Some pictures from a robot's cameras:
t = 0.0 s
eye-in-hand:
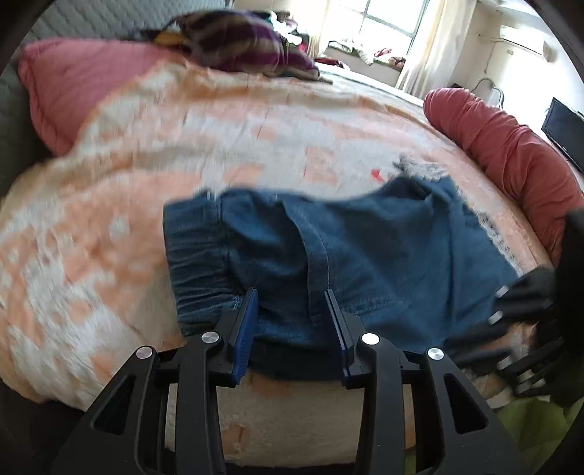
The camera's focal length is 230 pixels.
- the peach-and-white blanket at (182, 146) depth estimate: 0.264 m
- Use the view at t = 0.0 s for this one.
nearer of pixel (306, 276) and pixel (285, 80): Pixel (306, 276)
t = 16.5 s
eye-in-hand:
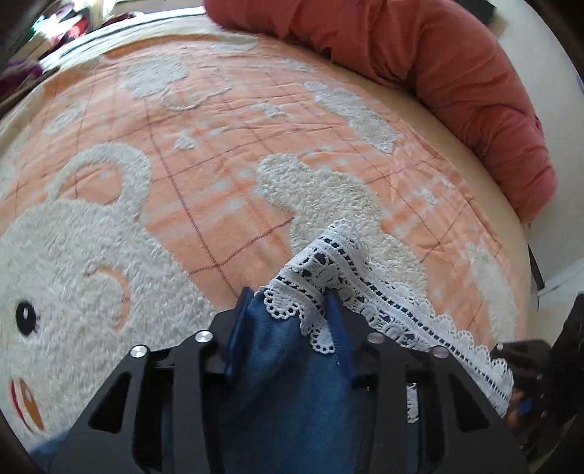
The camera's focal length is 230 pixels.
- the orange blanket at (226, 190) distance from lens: 0.144 m
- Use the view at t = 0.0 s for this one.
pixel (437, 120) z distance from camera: 0.705 m
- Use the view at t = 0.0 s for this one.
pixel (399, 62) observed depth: 1.929 m
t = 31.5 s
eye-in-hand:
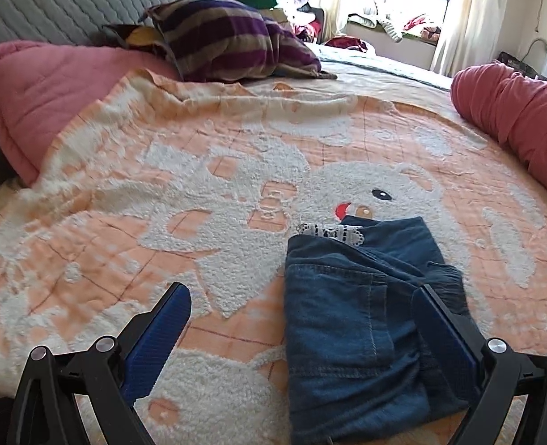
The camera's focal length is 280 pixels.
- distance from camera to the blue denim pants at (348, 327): 0.189 m
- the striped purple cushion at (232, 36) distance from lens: 0.593 m
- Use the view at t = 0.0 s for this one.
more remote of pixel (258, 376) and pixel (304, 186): Pixel (304, 186)
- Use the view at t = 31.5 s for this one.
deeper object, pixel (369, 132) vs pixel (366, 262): Pixel (369, 132)
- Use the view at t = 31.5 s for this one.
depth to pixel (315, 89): 0.732 m
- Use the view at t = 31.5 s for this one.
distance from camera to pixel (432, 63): 2.207 m
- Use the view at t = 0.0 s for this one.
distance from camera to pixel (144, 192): 0.194 m
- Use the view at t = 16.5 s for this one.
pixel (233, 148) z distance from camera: 0.163 m
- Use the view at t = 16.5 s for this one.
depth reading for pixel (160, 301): 0.101 m
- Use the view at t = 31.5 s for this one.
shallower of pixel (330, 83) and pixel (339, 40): Pixel (330, 83)
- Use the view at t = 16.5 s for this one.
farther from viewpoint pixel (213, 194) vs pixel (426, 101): Pixel (426, 101)
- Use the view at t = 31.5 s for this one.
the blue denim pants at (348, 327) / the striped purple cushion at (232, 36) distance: 0.710 m
